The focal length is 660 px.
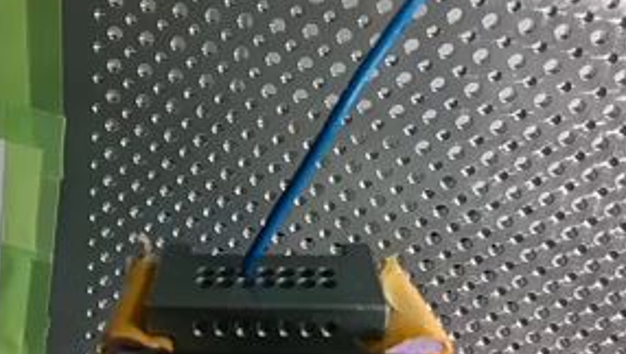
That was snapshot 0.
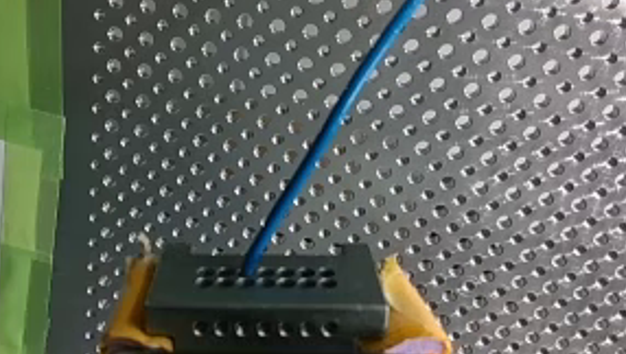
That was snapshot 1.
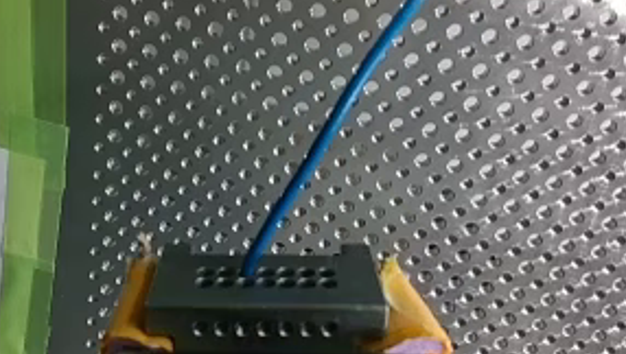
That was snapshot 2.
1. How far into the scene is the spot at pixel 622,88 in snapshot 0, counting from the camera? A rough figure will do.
40 centimeters.
